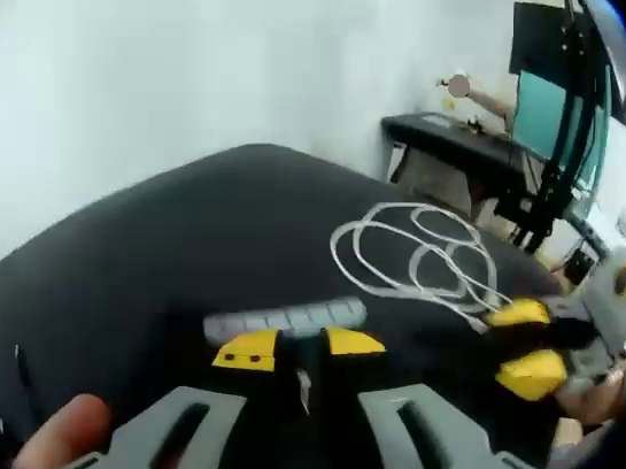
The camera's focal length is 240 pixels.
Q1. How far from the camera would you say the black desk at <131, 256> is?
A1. 8.4 inches

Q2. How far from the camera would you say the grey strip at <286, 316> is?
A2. 7.0 inches

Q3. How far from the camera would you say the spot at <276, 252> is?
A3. 9.8 inches

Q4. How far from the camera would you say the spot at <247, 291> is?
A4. 8.1 inches

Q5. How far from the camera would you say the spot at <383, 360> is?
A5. 3.0 inches

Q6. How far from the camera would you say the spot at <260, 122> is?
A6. 19.7 inches

